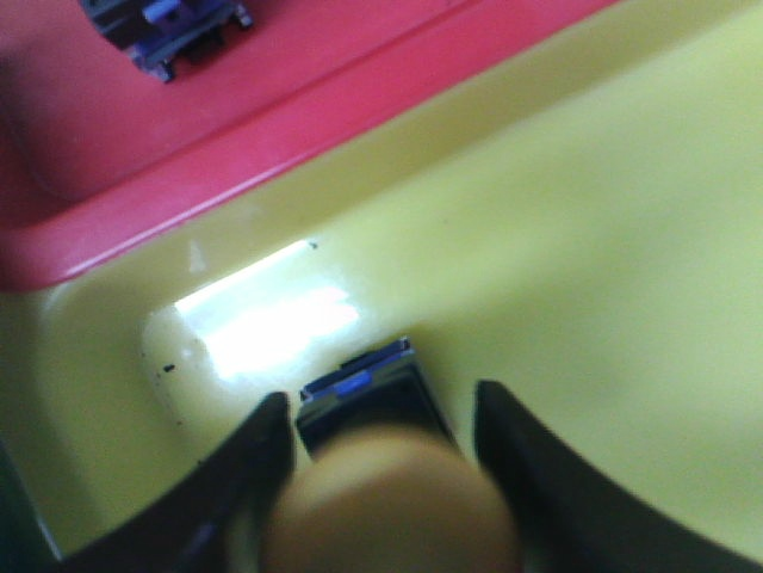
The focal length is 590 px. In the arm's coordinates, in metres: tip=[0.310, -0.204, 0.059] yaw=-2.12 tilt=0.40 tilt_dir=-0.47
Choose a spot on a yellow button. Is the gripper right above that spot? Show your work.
Yellow button: pixel (389, 500)
Where the gripper would land: (392, 434)
Error right in the picture ≈ 0.000 m
Error up in the picture ≈ -0.002 m
Picture right, in the arm's axes = (cos(yaw), sin(yaw)) = (cos(-2.12), sin(-2.12)) = (-0.522, -0.853)
Picture up, in the arm's axes = (-sin(yaw), cos(yaw)) = (0.853, -0.522)
Move = error right × picture right + error up × picture up = 0.000 × (-0.522, -0.853) + (-0.002) × (0.853, -0.522) = (-0.002, 0.001) m
Target = tip + move = (0.310, -0.204) + (-0.002, 0.001) = (0.308, -0.203) m
Length of the move = √((-0.002)² + 0.001²) = 0.002 m
Lined up (within 0.02 m)? 0.002 < 0.02, so yes
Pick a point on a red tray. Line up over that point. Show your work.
Red tray: pixel (240, 133)
Where the gripper would land: (392, 434)
Error right in the picture ≈ -0.034 m
Error up in the picture ≈ 0.065 m
Picture right, in the arm's axes = (cos(yaw), sin(yaw)) = (cos(-2.12), sin(-2.12)) = (-0.522, -0.853)
Picture up, in the arm's axes = (-sin(yaw), cos(yaw)) = (0.853, -0.522)
Move = error right × picture right + error up × picture up = -0.034 × (-0.522, -0.853) + 0.065 × (0.853, -0.522) = (0.073, -0.005) m
Target = tip + move = (0.310, -0.204) + (0.073, -0.005) = (0.383, -0.209) m
Length of the move = √(0.073² + (-0.005)²) = 0.073 m
Lined up before moving (within 0.02 m)? 0.073 ≥ 0.02, so no
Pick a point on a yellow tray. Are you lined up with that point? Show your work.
Yellow tray: pixel (571, 240)
Where the gripper would land: (392, 434)
Error right in the picture ≈ 0.049 m
Error up in the picture ≈ 0.041 m
Picture right, in the arm's axes = (cos(yaw), sin(yaw)) = (cos(-2.12), sin(-2.12)) = (-0.522, -0.853)
Picture up, in the arm's axes = (-sin(yaw), cos(yaw)) = (0.853, -0.522)
Move = error right × picture right + error up × picture up = 0.049 × (-0.522, -0.853) + 0.041 × (0.853, -0.522) = (0.009, -0.063) m
Target = tip + move = (0.310, -0.204) + (0.009, -0.063) = (0.319, -0.267) m
Length of the move = √(0.009² + (-0.063)²) = 0.064 m
Lined up (within 0.02 m)? 0.064 ≥ 0.02, so no
